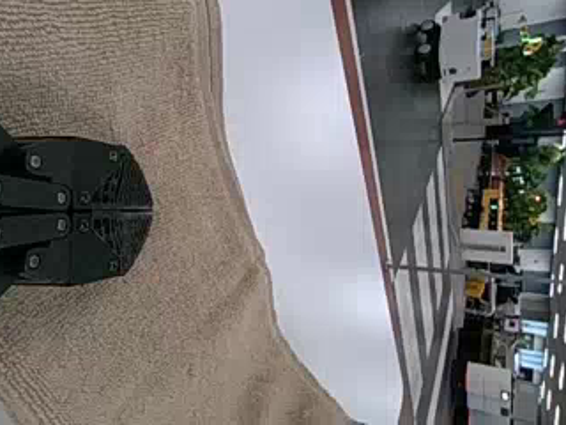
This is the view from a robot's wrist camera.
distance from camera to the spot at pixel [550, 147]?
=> 10745 millimeters
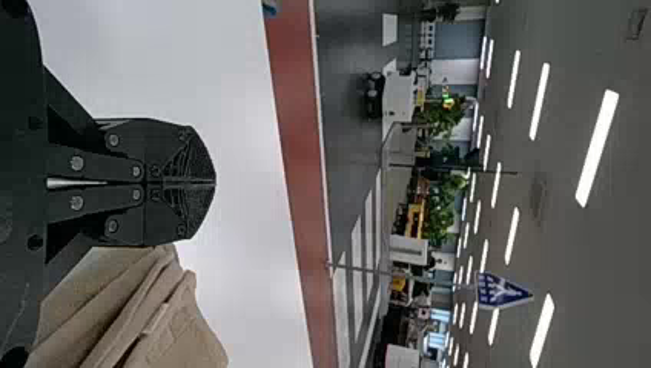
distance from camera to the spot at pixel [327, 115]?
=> 3494 millimeters
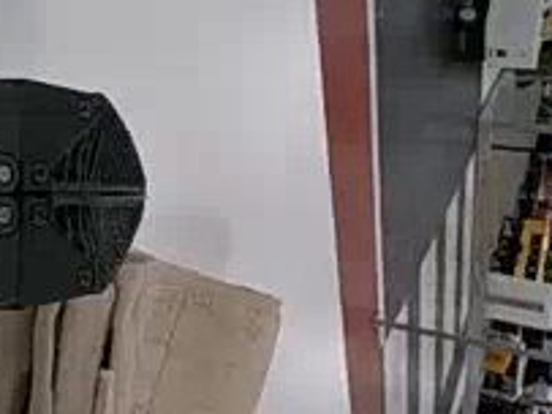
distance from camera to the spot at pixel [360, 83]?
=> 2950 millimeters
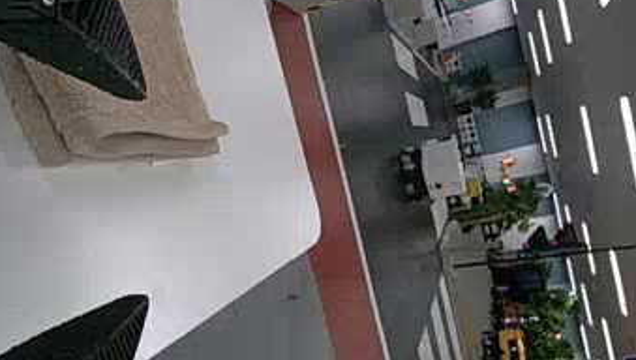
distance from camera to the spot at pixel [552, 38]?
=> 8683 millimeters
